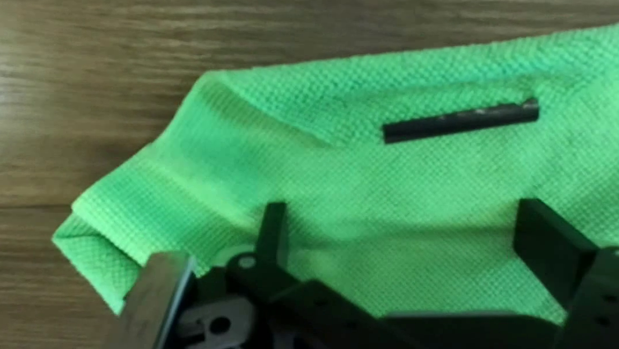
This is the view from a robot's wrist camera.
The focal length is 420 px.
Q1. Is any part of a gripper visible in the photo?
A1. Yes, at the bottom edge.

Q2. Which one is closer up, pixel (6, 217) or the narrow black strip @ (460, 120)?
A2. The narrow black strip @ (460, 120)

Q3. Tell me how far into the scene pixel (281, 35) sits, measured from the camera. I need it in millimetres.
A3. 145mm

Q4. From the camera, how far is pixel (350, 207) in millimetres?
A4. 152mm

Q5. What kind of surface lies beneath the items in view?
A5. A brown wood-grain surface.

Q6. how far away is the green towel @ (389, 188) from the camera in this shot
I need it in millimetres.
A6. 150mm

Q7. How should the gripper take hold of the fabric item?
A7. Pinch a raised fold gently.

